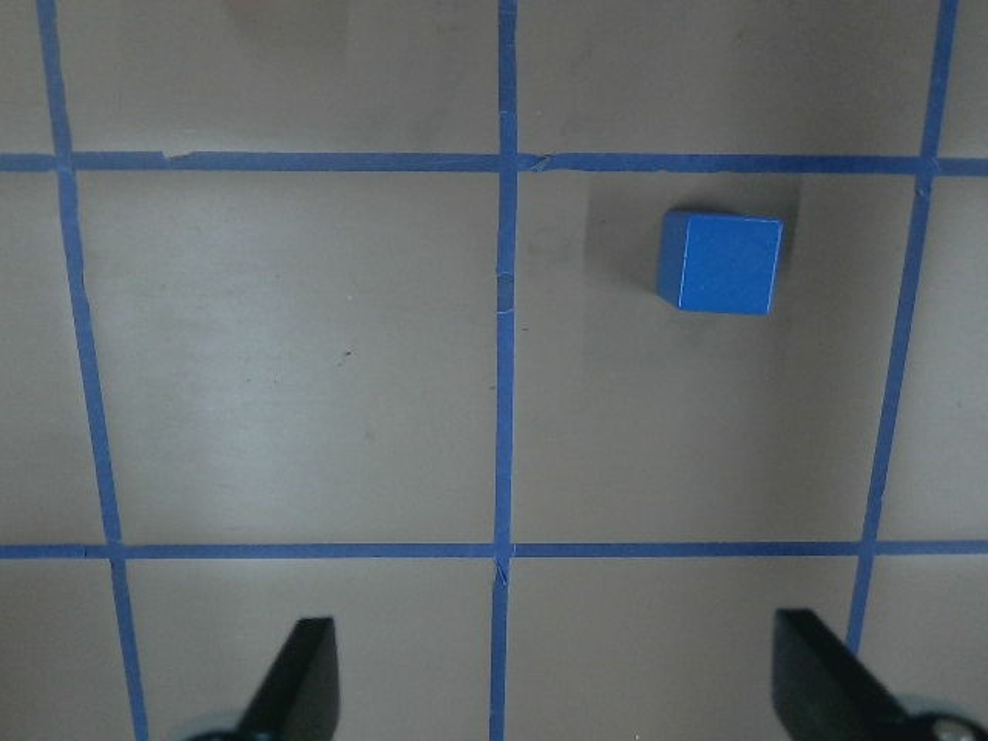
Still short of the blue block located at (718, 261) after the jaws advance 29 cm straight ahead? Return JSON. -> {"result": false}
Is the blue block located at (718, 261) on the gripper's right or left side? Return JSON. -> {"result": "right"}
